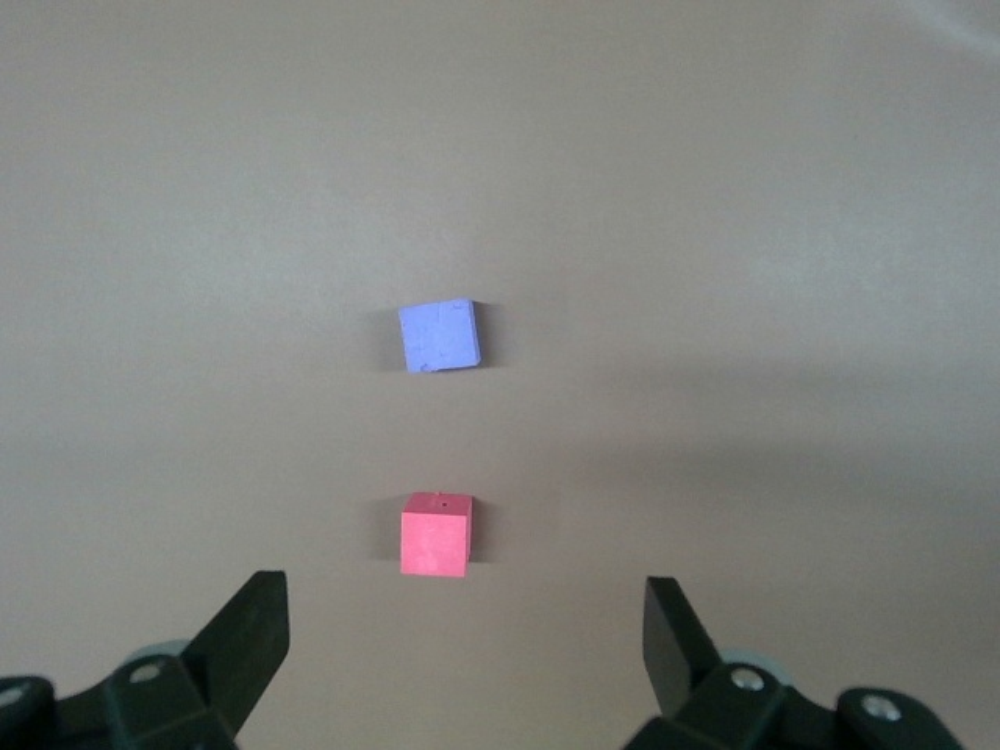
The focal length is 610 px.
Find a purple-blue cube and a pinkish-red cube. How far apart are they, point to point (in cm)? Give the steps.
Purple-blue cube: at (439, 335), depth ≈ 52.9 cm
Pinkish-red cube: at (435, 536), depth ≈ 55.2 cm
Difference in the image plane ≈ 18.2 cm
Depth difference = 55.2 − 52.9 = 2.3 cm
Straight-line distance = √(difference in the image plane² + depth difference²) = √(18.2² + 2.3²) = 18.3 cm
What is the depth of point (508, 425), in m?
0.597
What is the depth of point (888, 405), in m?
0.587
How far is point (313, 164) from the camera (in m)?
0.572
